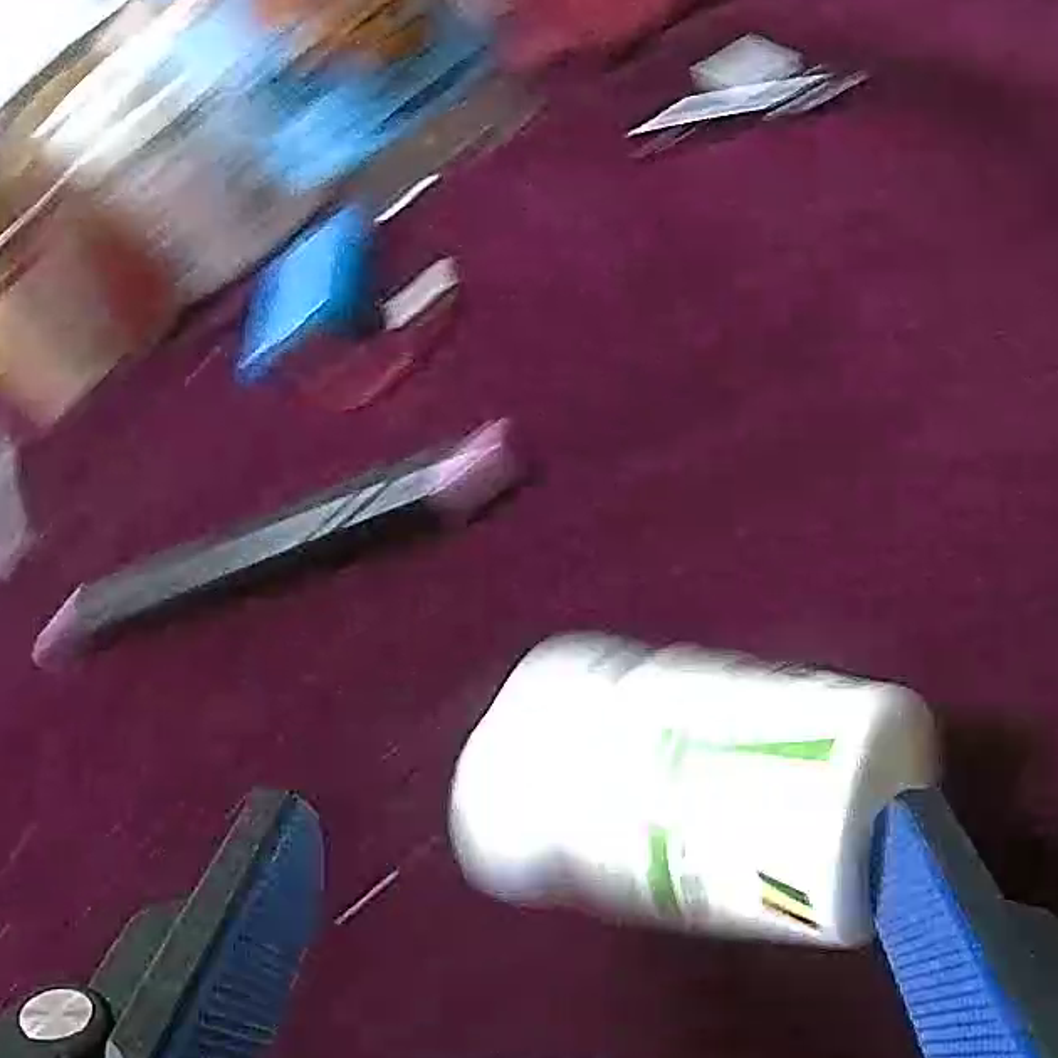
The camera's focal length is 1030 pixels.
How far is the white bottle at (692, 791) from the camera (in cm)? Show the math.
True size ≈ 3.6 cm
Endpoints: (672, 923), (715, 653)
Size in the image = √((715 - 672)² + (923 - 653)²) = 273 px
Distance from the camera = focal length × true size / size in the image = 1030 × 3.6 / 273 = 13.6 cm
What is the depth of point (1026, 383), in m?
0.175
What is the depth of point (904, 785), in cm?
11.7
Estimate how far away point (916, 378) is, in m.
0.189
